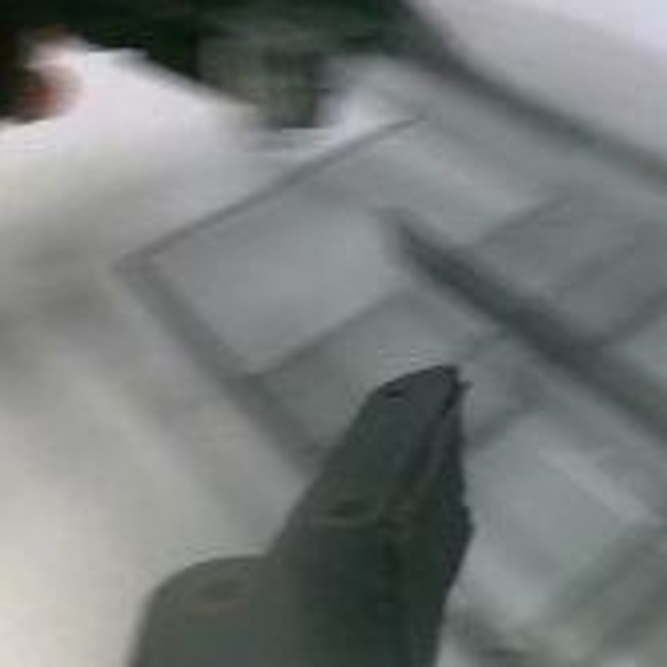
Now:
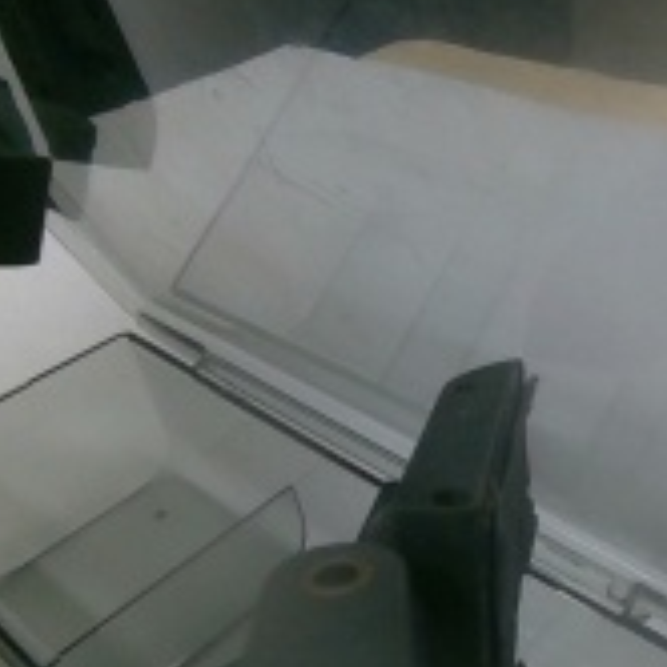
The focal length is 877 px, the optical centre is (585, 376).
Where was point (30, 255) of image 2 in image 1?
moved
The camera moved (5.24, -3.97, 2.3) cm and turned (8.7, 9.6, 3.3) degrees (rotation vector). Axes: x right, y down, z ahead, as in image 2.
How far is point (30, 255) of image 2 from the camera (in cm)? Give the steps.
In image 1: it moved, so can't triangulate
Depth by eye ≈ 16.8 cm
